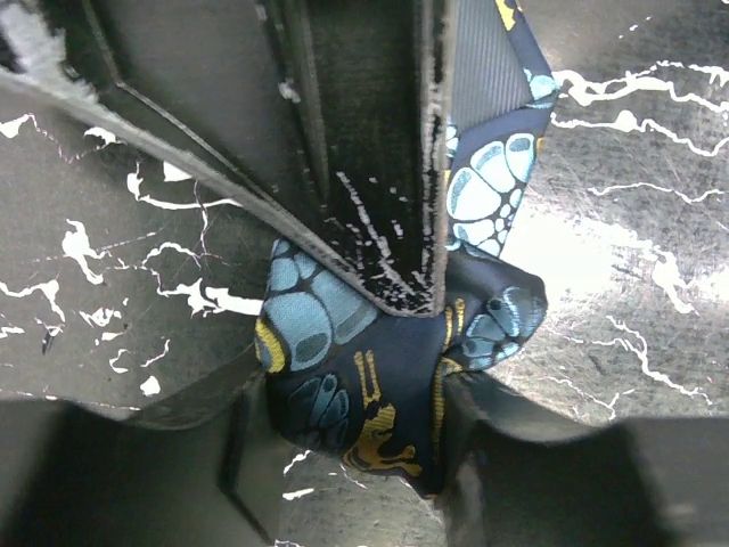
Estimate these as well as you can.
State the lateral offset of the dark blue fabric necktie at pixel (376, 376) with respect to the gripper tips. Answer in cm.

right: 0.5 centimeters

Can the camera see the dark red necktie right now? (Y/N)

N

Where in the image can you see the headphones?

headphones not found

